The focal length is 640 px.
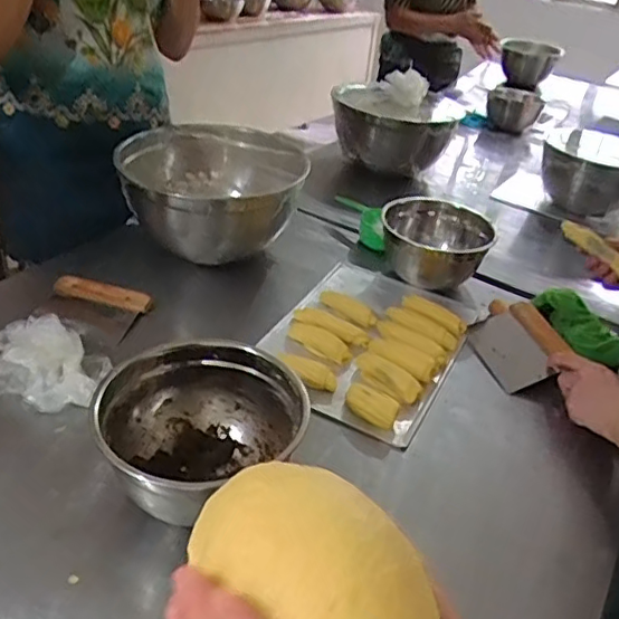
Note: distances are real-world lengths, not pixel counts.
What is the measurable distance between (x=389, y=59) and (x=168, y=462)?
2064 millimetres

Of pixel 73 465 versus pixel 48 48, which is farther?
pixel 48 48

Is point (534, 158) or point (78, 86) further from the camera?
point (534, 158)

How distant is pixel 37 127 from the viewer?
105.7 centimetres

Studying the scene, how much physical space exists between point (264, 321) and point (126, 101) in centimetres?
46.0

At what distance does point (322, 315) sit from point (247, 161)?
31.9 cm

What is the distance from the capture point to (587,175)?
1.316 metres

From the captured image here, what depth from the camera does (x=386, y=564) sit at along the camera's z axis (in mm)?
236

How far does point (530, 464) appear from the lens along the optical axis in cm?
75.9

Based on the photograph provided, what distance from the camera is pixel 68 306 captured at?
0.917 m

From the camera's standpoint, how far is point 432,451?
766 millimetres

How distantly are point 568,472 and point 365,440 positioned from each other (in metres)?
0.241

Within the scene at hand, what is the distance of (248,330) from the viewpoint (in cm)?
107.4

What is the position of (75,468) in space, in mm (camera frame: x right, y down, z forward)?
(-260, 177, 707)

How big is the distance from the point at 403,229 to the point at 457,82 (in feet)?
4.869

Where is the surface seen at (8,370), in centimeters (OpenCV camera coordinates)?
(-36.9, 7.5, 77.9)

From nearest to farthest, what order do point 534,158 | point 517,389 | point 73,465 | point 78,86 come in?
1. point 73,465
2. point 517,389
3. point 78,86
4. point 534,158

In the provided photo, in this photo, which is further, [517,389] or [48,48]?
[48,48]

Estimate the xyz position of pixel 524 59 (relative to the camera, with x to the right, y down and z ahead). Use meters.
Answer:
(0.694, -0.805, 2.051)

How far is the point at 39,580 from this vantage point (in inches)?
22.84

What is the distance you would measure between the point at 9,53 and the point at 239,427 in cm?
69.8

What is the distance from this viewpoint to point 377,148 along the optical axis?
1.376 m

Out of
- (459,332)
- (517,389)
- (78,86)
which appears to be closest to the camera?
(517,389)
